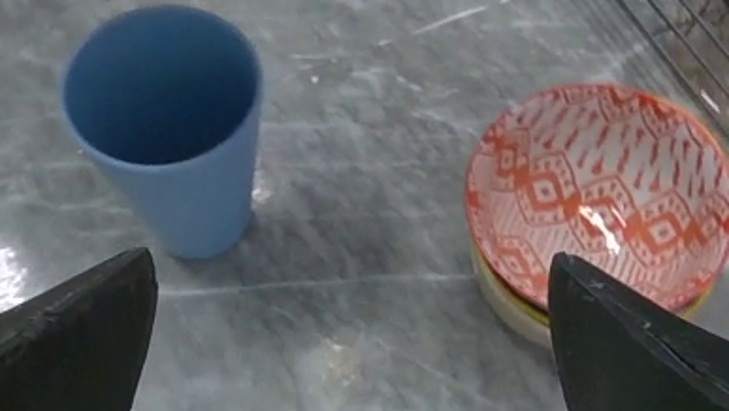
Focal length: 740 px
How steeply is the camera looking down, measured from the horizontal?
About 63°
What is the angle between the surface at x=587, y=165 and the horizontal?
About 35°
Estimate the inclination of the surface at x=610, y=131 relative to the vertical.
About 16°
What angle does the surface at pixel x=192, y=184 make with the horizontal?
About 83°
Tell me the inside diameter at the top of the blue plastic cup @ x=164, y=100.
About 8 centimetres
